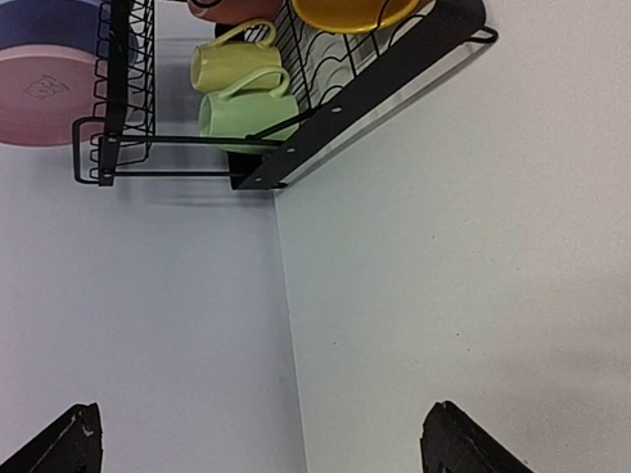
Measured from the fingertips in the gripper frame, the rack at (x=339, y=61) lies 8 centimeters right, 4 centimeters up and 38 centimeters forward.
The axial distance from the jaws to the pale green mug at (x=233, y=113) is 41 centimeters.
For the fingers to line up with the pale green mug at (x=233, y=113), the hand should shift 3 centimeters left.
